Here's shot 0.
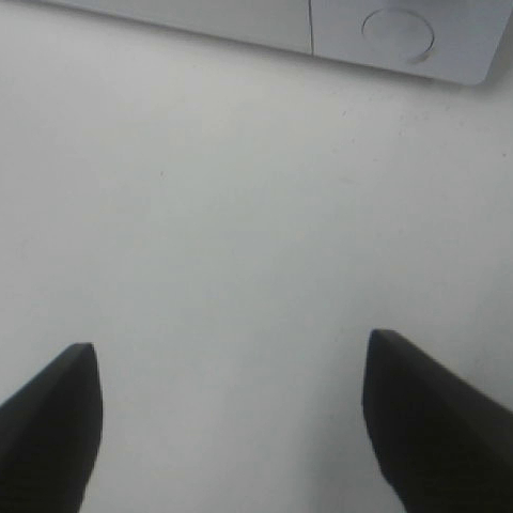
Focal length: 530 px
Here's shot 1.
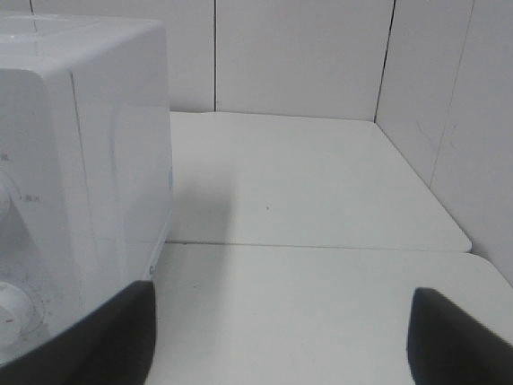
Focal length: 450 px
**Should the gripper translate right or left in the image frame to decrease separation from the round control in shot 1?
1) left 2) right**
1)

